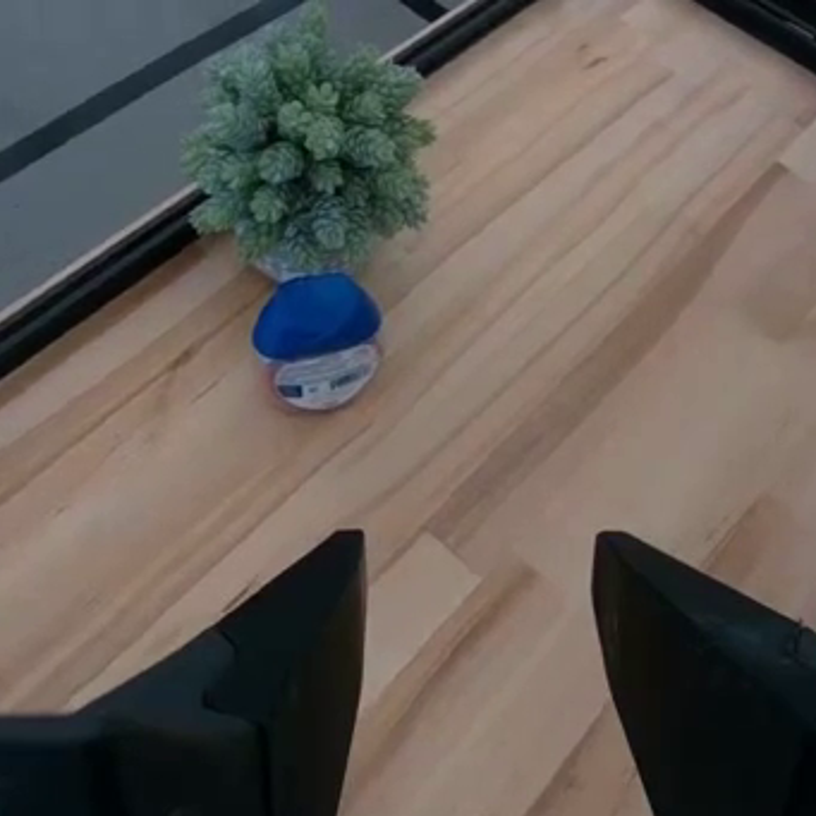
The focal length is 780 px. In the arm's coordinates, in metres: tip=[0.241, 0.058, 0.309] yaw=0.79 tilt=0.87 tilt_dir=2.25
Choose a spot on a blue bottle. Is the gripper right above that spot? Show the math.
Blue bottle: pixel (319, 340)
Where the gripper would land: (364, 791)
Gap right in the picture ≈ -0.034 m
Gap up in the picture ≈ 0.208 m
Picture right, in the arm's axes = (cos(yaw), sin(yaw)) = (cos(0.79), sin(0.79)) = (0.704, 0.710)
Picture up, in the arm's axes = (-sin(yaw), cos(yaw)) = (-0.710, 0.704)
Move = gap right × picture right + gap up × picture up = -0.034 × (0.704, 0.710) + 0.208 × (-0.710, 0.704) = (-0.172, 0.122) m
Goal = tip + move = (0.241, 0.058) + (-0.172, 0.122) = (0.069, 0.180) m
Length of the move = √((-0.172)² + 0.122²) = 0.211 m
Lined up (within 0.02 m)? 0.211 ≥ 0.02, so no
